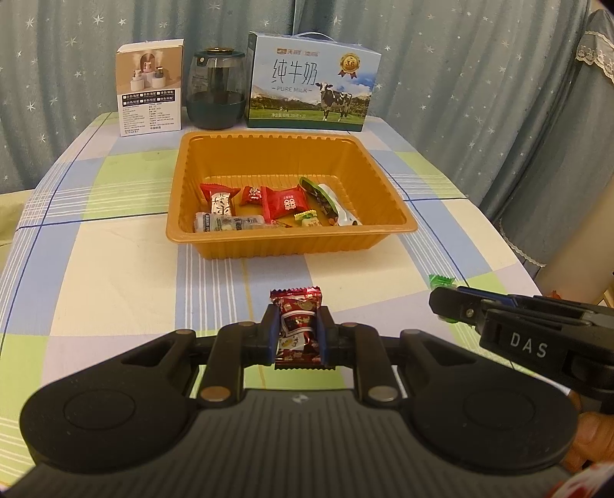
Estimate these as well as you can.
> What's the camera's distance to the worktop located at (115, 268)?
Around 0.276 meters.
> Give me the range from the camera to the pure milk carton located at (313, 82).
Somewhere near 0.532 meters.
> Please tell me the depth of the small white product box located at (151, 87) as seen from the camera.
Its depth is about 0.437 meters.
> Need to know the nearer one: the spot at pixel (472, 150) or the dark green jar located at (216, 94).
Looks like the dark green jar located at (216, 94).
